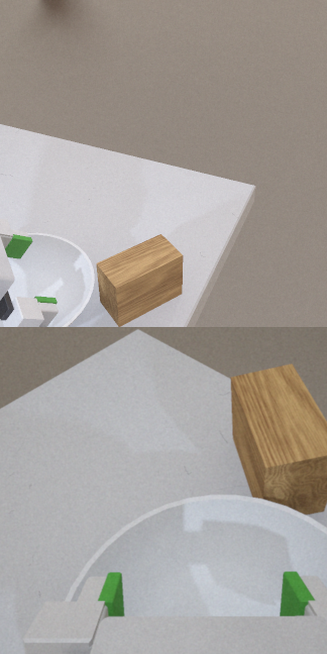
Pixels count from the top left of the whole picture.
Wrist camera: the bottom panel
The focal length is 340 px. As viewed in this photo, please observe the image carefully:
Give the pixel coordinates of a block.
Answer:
(284, 440)

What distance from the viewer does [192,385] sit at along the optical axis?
293 mm

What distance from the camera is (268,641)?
3.63 inches

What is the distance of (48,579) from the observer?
0.21m

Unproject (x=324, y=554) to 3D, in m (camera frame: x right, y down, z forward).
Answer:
(0.078, 0.031, 0.163)

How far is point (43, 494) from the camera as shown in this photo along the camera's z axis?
25.1cm

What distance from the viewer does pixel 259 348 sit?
1.33 metres

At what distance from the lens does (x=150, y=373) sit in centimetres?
31.5

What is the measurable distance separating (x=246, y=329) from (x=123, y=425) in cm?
136.0

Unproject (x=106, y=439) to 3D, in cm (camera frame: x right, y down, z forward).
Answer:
(-4.6, -4.1, 27.3)

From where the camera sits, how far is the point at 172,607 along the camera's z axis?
0.594ft

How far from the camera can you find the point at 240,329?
1431 mm
